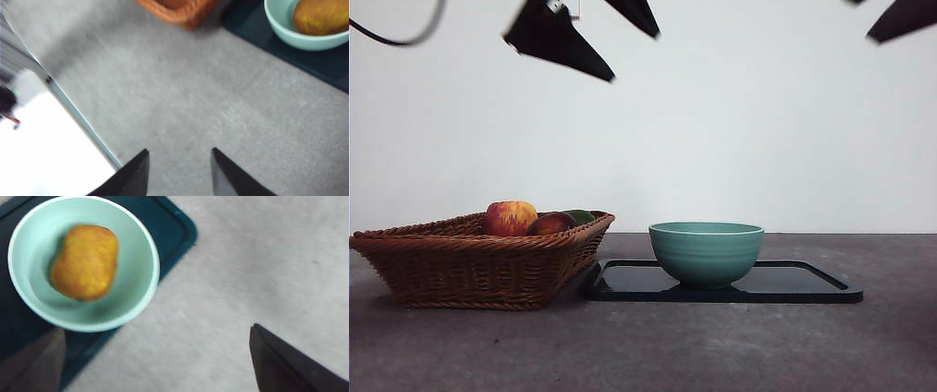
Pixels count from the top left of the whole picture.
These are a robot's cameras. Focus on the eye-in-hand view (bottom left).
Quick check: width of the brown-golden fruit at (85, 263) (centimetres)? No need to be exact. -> About 5cm, judging by the image.
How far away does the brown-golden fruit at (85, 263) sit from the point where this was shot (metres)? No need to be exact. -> Somewhere near 0.30m.
